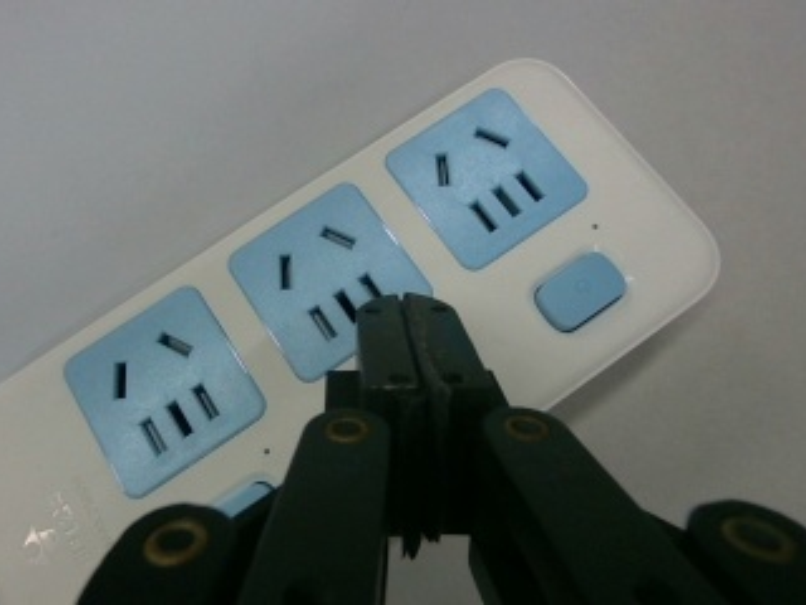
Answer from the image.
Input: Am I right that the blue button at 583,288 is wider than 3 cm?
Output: No.
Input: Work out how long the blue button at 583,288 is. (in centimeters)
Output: End to end, the blue button at 583,288 spans about 1.8 cm.
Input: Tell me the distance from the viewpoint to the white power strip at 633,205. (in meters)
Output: Seen from the camera, the white power strip at 633,205 lies at a depth of 0.120 m.
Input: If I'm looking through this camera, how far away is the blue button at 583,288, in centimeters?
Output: The z-distance from the camera to the blue button at 583,288 is 11.4 cm.
